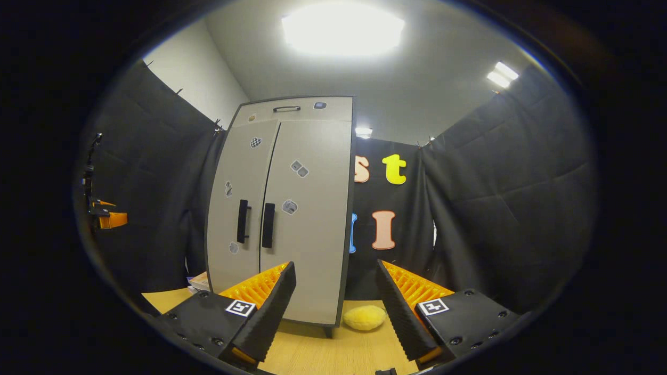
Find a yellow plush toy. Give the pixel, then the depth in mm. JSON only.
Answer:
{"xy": [365, 317], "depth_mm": 473}

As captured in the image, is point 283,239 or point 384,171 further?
point 384,171

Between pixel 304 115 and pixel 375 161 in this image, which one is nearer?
pixel 304 115

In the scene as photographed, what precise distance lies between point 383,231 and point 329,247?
81.2 cm

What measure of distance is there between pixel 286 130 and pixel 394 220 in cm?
101.5

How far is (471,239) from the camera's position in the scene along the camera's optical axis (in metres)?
0.645

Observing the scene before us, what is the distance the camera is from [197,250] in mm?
1003

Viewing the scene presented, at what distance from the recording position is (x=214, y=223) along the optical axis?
48.3 centimetres

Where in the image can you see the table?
[324, 356]

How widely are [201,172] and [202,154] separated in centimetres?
18.7

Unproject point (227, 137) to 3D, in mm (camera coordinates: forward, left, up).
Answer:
(593, 451, 246)

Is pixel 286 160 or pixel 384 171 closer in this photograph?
pixel 286 160

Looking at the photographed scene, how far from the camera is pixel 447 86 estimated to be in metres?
1.481

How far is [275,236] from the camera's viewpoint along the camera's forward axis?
0.436m

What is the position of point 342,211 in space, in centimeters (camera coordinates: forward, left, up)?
(47.8, -2.5, -7.6)

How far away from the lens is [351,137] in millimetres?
543

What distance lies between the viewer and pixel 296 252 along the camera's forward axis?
0.436m

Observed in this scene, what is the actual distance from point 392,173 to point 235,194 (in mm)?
1130

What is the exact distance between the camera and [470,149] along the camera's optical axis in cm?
75.8
